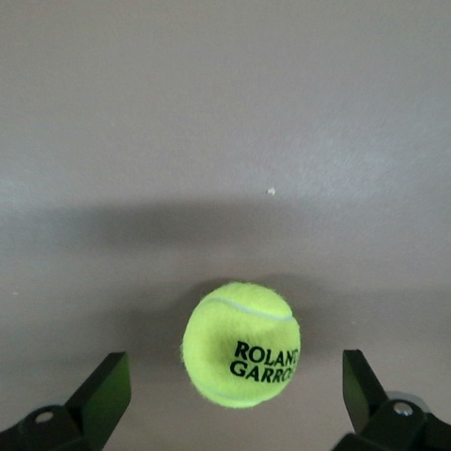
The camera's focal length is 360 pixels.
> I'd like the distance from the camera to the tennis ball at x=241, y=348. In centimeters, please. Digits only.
18.3
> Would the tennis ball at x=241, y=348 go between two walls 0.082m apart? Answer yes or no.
Yes.
